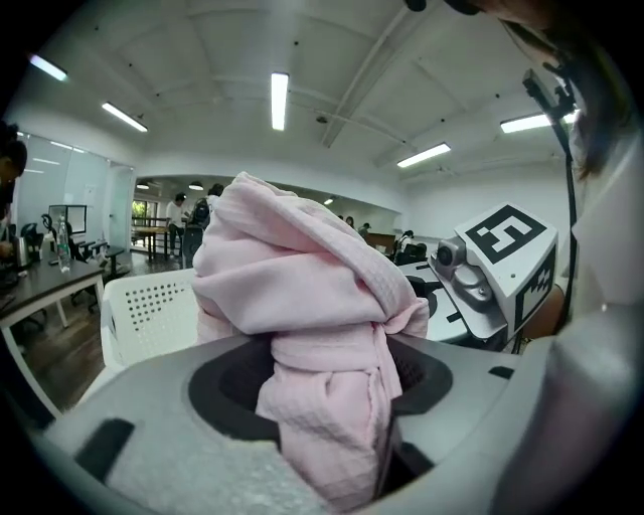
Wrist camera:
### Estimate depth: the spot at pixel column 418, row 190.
4.01 metres

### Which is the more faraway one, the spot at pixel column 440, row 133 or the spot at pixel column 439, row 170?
The spot at pixel column 439, row 170

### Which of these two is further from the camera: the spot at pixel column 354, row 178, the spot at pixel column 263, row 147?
The spot at pixel column 354, row 178

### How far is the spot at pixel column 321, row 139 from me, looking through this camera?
3.40 metres

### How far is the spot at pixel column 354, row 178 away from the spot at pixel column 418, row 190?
2.06 metres

